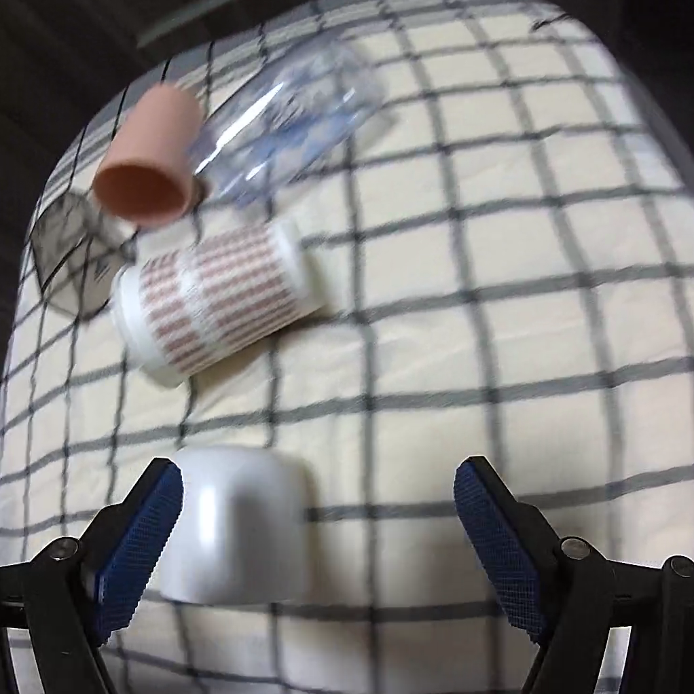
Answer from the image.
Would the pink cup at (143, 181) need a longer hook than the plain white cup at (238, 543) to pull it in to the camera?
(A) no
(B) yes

B

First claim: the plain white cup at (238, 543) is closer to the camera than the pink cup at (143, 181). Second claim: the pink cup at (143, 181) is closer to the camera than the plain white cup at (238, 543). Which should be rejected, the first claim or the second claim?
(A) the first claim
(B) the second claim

B

